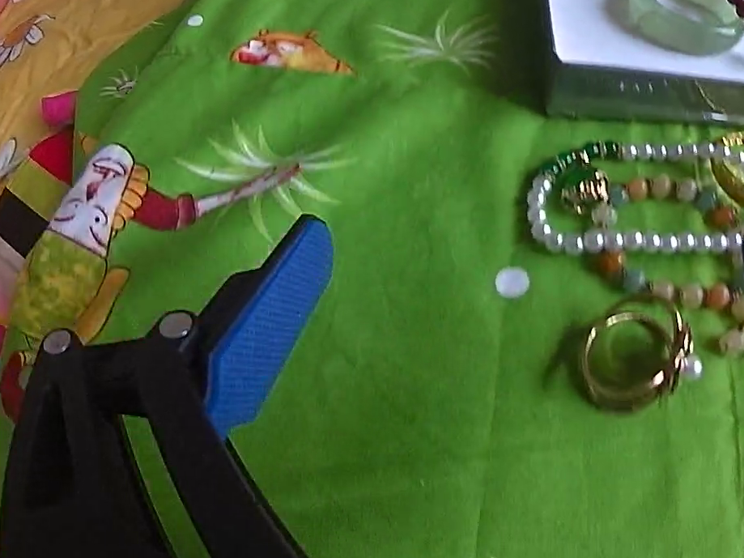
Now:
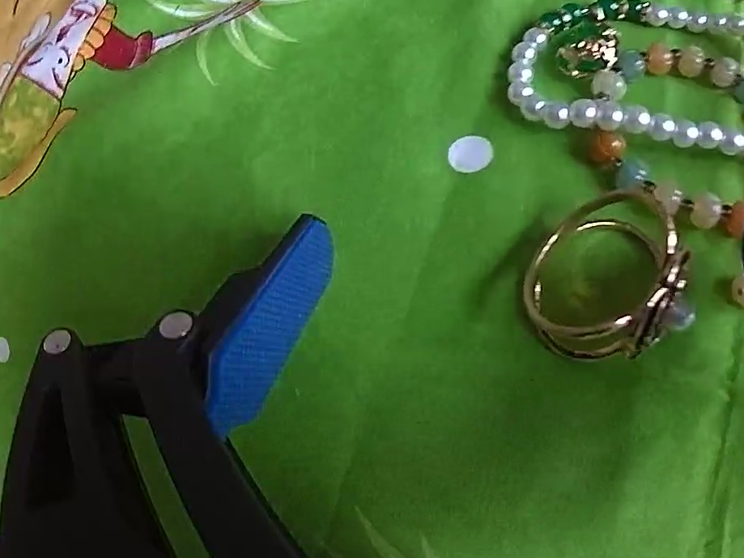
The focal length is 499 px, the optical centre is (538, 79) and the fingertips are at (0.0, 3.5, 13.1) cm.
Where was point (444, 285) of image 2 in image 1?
[517, 381]
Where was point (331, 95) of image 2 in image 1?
[386, 251]
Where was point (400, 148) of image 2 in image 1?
[455, 286]
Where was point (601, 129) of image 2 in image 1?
[609, 251]
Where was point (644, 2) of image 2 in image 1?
[618, 143]
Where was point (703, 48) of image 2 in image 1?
[668, 174]
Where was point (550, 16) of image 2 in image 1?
[549, 165]
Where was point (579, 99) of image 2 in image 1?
[587, 230]
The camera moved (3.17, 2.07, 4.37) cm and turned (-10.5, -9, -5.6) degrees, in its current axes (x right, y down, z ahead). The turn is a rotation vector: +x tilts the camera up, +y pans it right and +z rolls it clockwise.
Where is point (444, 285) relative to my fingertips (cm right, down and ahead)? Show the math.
Match in image 1: (517, 381)
Lens distortion: large, but it has little effect on this depth
With the camera's turn undone = (517, 381) rotated by (10.5, 9, 5.6) degrees = (571, 268)
Shift in x = 571 - 444 = 127 px
Pixels from centre = 571 - 538 = 33 px
Depth = (focal length * move right - pixels from centre * move ahead) / shift = (499 * 3.17 - 33 * 4.37) / 127 = (1581.83 - 144.21) / 127 = 1437.62 / 127 = 11.3 cm
Right of the camera: about -2.3 cm
Down from the camera: about 5.0 cm
Offset = (right, down, depth) - fingertips = (-2.3, 5.0, 11.3) - (0.0, 3.5, 13.1) = (-2.3, 1.5, -1.8) cm
If I closed now, would that point be between the fingertips? maybe
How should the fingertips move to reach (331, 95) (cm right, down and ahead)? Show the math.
Match in image 1: (386, 251)
Lens distortion: large, but it has little effect on this depth
With the camera's turn undone = (386, 251) rotated by (10.5, 9, 5.6) degrees = (462, 139)
Shift in x = 462 - 331 = 131 px
Pixels from centre = 462 - 538 = -76 px
Depth = (focal length * move right - pixels from centre * move ahead) / shift = (499 * 3.17 - (-76) * 4.37) / 131 = (1581.83 - (-332.12)) / 131 = 1913.95 / 131 = 14.6 cm
Right of the camera: about -6.4 cm
Down from the camera: about 0.5 cm
Offset = (right, down, depth) - fingertips = (-6.4, 0.5, 14.6) - (0.0, 3.5, 13.1) = (-6.4, -3.0, 1.5) cm
If I closed now, would that point be between the fingertips? no
